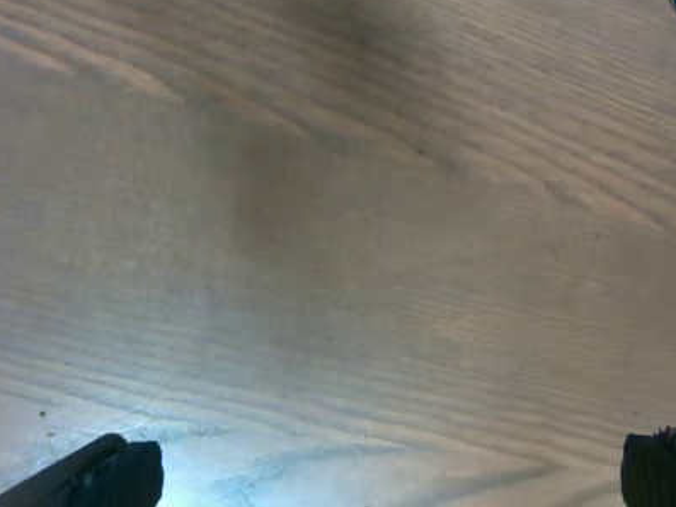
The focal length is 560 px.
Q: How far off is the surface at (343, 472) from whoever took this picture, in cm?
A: 33.1 cm.
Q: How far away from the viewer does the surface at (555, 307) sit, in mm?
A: Around 367 mm.
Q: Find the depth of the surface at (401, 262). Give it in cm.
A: Approximately 35.2 cm.
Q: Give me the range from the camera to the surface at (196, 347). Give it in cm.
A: Somewhere near 32.5 cm.
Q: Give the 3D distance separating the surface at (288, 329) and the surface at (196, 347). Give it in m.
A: About 0.053 m.
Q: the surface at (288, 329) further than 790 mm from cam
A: no
